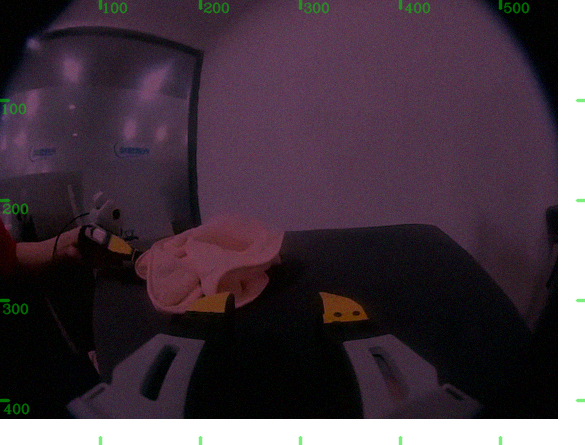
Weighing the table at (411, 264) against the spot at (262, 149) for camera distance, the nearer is the table at (411, 264).
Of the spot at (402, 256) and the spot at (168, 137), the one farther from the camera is the spot at (168, 137).
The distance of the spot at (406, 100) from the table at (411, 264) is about 20.6 in.
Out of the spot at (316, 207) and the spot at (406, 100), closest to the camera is the spot at (406, 100).
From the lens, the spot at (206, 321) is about 2.9 in away.
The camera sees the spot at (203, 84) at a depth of 43.8 in.
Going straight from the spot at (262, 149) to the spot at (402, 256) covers 28.2 in.
